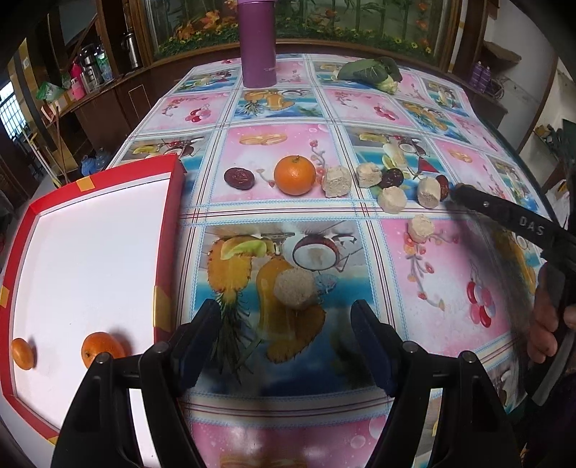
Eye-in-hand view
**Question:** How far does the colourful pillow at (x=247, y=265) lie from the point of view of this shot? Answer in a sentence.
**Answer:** I don't see the colourful pillow anywhere in the frame.

**Question:** Give a pixel on the fruit-print tablecloth, and its distance along the optical axis in millimetres.
**Answer:** (x=450, y=270), 151 millimeters

**Question:** At which pixel can you see the red tray, and how far away, in millimetres?
**Answer:** (x=169, y=223), 147 millimeters

**Question:** Give me the depth of the surface at (x=278, y=242). Tell me briefly.
**Answer:** Maybe 166 millimeters.

**Question:** In this picture, how far from the camera is the orange at (x=295, y=175)? Tell me briefly.
**Answer:** 171 millimeters, roughly.

